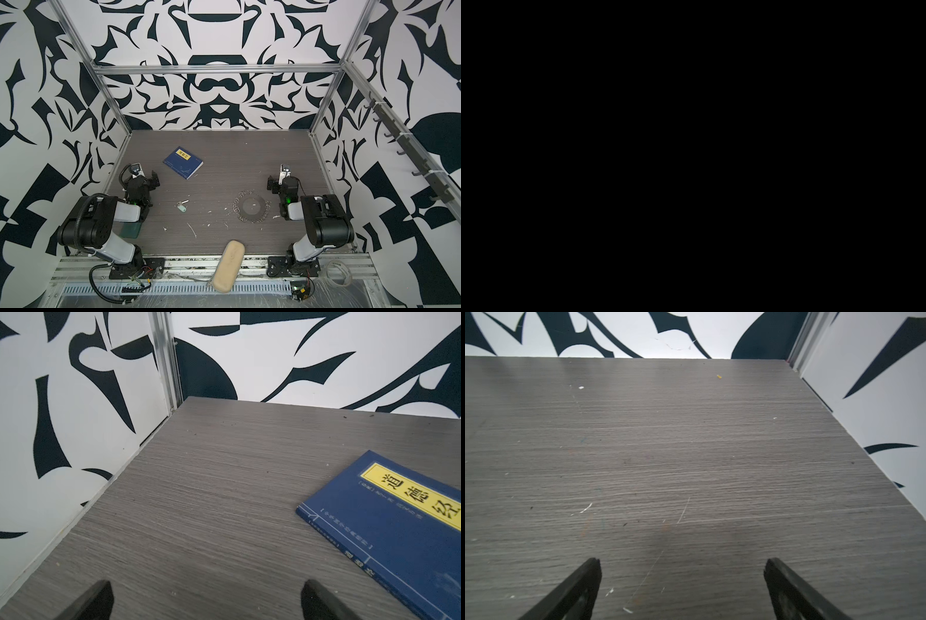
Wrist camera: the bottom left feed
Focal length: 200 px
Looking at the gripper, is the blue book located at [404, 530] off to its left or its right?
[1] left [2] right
[2]
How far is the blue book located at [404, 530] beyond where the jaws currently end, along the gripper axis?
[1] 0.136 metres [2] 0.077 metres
[2]
